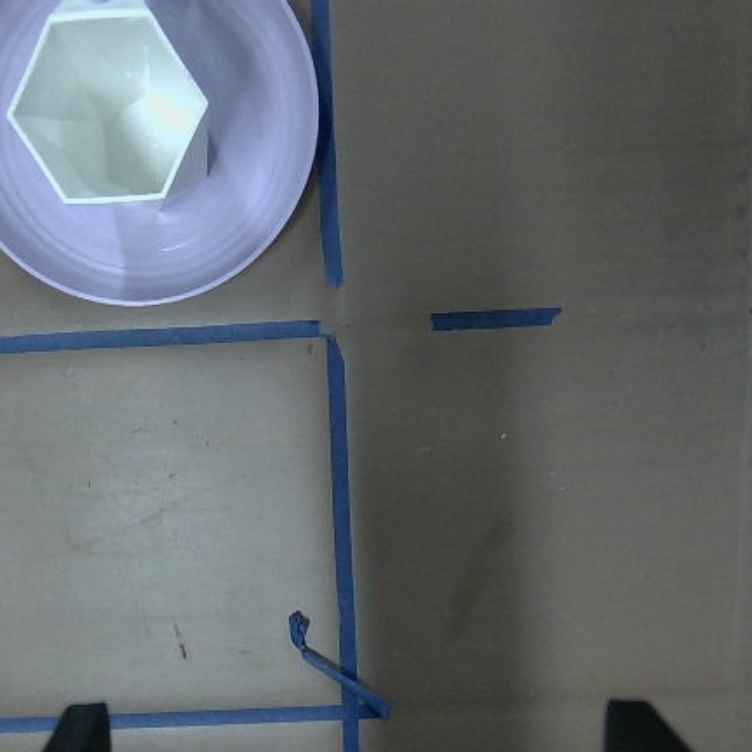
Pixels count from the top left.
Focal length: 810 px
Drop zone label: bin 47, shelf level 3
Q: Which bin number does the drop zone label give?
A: The label gives bin 47.
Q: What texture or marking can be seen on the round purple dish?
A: Faint circular ridges.
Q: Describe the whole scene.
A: A white hexagonal cup sits on a round light purple dish in the upper left. Strips of blue tape mark out areas on a brownish-grey surface, with a short separate strip to the right and a twisted piece near the bottom. Two dark gripper tips show at the bottom edge.
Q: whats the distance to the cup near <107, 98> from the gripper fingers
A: 0.365 m.
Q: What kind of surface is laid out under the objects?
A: It is a flat, plain brownish-grey surface that looks like cardboard.
